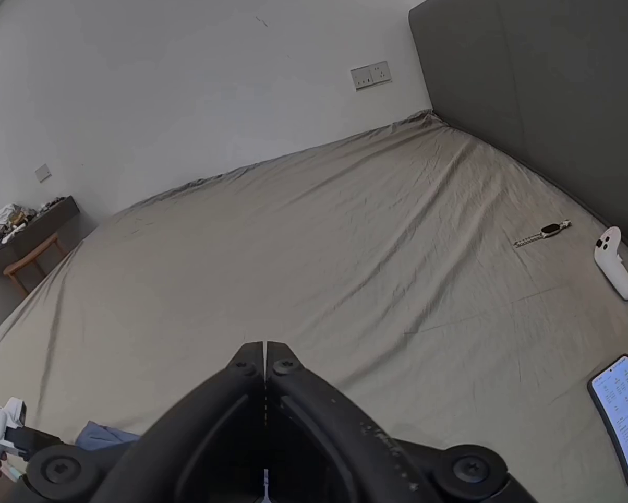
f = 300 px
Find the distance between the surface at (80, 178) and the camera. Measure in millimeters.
Roughly 1463 millimeters from the viewpoint.
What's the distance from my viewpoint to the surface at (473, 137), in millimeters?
Its depth is about 898 millimeters.
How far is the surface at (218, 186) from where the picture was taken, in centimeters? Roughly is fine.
Roughly 131 centimeters.
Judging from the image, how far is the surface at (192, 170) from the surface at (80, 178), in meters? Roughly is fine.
The distance is about 0.86 meters.
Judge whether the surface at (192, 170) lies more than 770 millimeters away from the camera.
Yep.
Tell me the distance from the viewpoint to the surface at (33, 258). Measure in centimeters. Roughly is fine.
110 centimeters or so.
